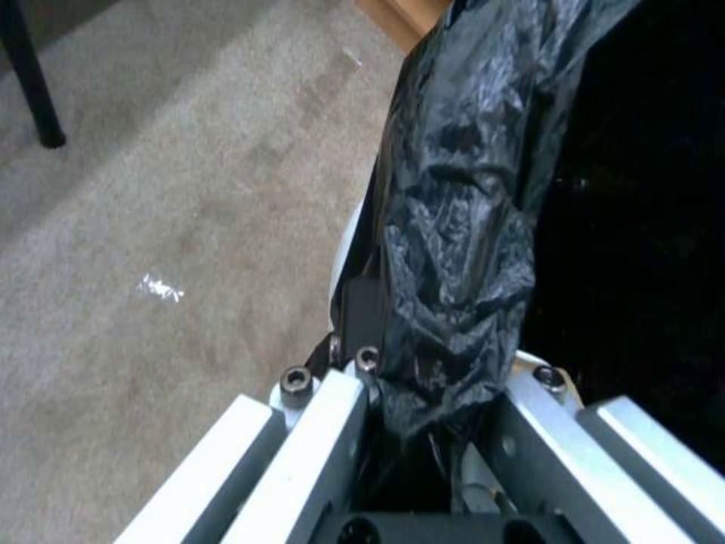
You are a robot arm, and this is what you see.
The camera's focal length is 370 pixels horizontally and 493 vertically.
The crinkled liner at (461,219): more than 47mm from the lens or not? yes
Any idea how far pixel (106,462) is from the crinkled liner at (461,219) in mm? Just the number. 487
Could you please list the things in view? Black plastic bag, metal gripper, beige carpet, shiny scrap, dark leg
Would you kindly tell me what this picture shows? A metal robot gripper is at a crinkled black plastic bag, with a beige carpet and a small shiny scrap on it to the left.
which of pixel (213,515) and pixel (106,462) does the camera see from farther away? pixel (106,462)
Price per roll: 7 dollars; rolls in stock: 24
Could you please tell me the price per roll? 7 dollars
